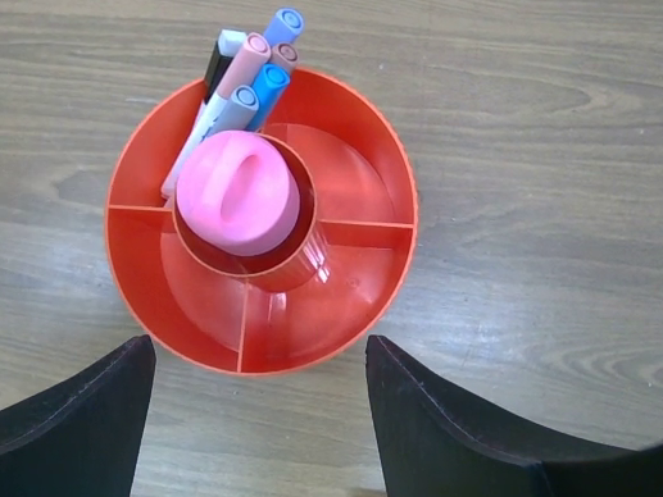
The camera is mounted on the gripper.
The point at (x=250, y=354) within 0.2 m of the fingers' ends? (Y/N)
Y.
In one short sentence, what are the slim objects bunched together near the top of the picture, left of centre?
They are capped marker pens.
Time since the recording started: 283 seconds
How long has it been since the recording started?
283 seconds
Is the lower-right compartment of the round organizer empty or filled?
It is empty
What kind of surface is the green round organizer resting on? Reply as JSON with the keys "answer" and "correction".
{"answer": "a wood-grain surface", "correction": "the round organizer is red, not green"}
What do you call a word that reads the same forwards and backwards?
A palindrome
